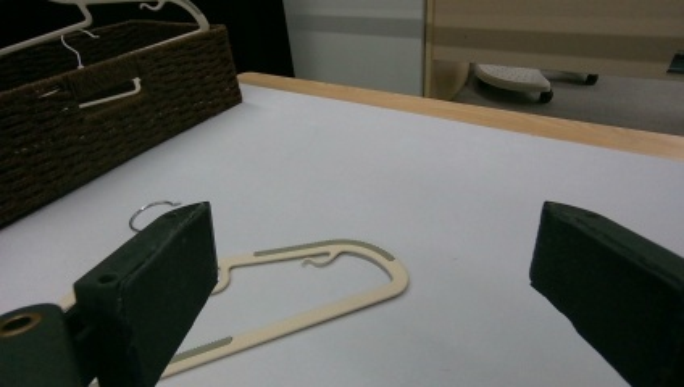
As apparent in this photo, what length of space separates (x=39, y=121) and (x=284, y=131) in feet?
0.880

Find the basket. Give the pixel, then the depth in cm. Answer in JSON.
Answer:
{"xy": [97, 112], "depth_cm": 41.1}

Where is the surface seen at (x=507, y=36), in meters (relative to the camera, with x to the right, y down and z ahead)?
(0.610, -0.578, 1.281)

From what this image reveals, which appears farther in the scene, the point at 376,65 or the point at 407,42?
the point at 376,65

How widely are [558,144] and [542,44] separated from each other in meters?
1.081

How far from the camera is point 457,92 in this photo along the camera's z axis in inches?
74.48

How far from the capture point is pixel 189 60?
1.593 ft

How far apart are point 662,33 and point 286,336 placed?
4.606 feet

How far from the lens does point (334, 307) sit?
252 mm

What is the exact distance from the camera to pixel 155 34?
2.008 feet

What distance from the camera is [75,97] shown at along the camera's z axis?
389 millimetres

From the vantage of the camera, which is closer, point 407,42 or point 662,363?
point 662,363

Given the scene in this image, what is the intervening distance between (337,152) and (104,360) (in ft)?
1.223

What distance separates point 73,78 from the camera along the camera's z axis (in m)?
0.382

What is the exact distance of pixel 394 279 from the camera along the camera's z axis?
26.5cm

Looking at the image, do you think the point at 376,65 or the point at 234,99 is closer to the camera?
the point at 234,99

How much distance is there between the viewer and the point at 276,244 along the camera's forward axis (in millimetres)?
312

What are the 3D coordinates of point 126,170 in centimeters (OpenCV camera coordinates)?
(-27.6, -3.0, 44.9)
